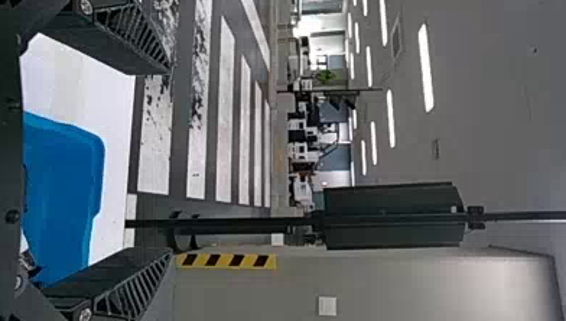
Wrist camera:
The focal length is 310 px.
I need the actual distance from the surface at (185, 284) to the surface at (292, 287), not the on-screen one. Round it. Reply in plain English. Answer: distance from the surface at (185, 284) to the surface at (292, 287) is roughly 0.8 m
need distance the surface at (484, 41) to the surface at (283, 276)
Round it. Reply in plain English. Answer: In the real scene, the surface at (484, 41) and the surface at (283, 276) are separated by 2.8 m, point to point.
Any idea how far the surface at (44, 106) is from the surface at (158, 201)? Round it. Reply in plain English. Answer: Measured in 3D, the distance from the surface at (44, 106) to the surface at (158, 201) is 1.9 m.
